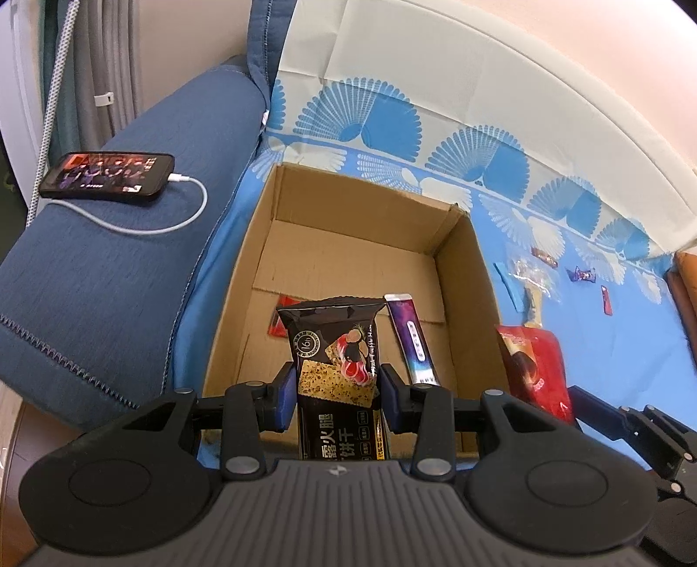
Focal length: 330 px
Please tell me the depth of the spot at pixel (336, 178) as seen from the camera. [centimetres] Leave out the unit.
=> 42.0
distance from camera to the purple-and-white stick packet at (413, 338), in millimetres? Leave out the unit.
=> 400
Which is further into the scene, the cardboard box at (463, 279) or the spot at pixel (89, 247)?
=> cardboard box at (463, 279)
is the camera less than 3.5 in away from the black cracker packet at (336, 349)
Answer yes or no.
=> No.
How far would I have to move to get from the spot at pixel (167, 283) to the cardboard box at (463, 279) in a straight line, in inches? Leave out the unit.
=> 14.3
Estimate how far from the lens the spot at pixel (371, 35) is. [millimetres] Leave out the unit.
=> 504
